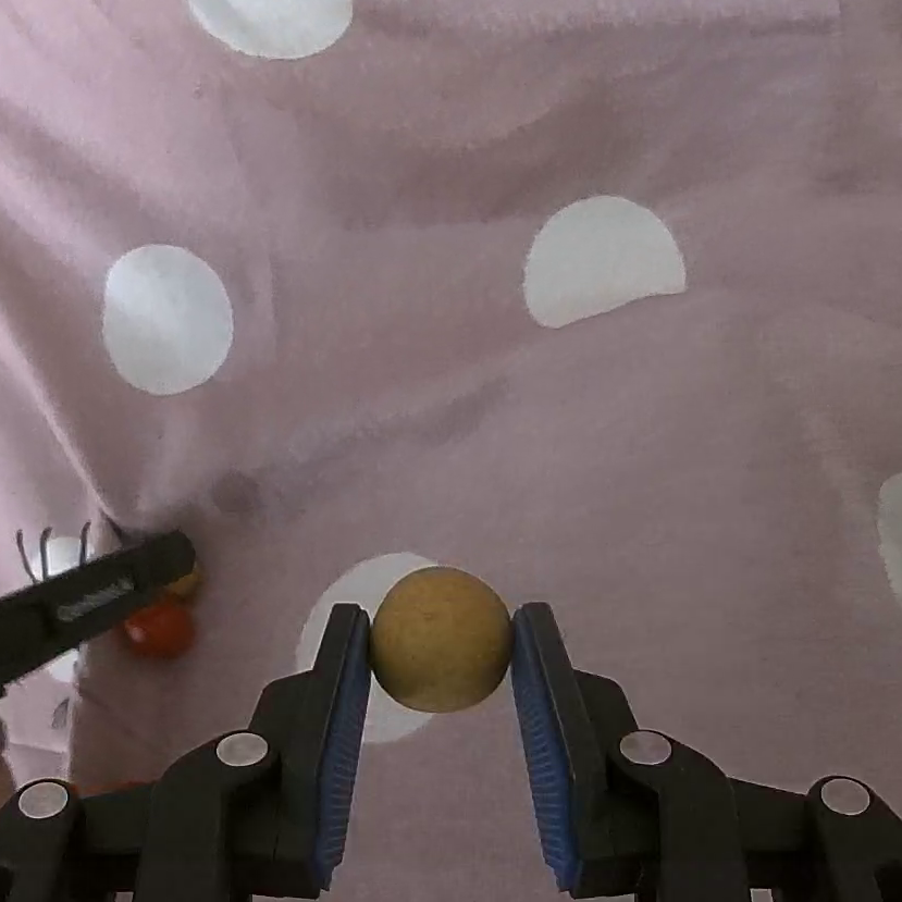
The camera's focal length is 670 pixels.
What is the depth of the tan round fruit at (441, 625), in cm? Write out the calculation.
Actual span ≈ 2.6 cm
Edges: (441, 567), (441, 712)
Apparent span = 712 - 567 = 145 px
Distance from the camera = focal length * actual span / apparent span = 670 * 2.6 / 145 = 12.0 cm
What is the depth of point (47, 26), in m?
0.217
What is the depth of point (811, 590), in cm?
15.7
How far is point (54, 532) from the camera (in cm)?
28.8
